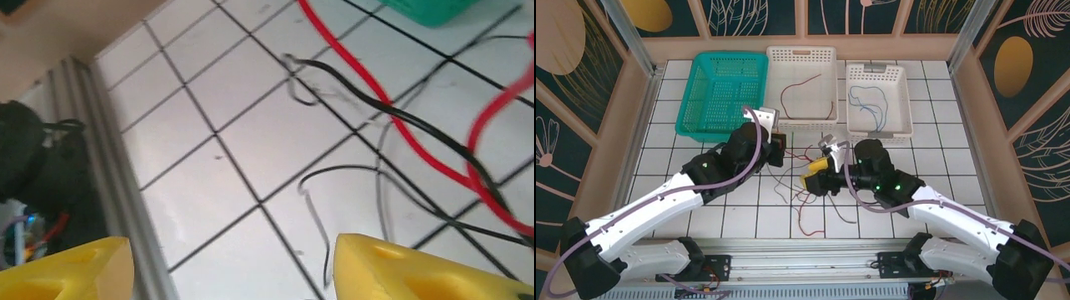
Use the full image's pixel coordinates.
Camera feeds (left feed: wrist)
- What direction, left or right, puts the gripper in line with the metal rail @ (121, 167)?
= left
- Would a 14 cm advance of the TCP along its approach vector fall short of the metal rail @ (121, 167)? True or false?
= True.
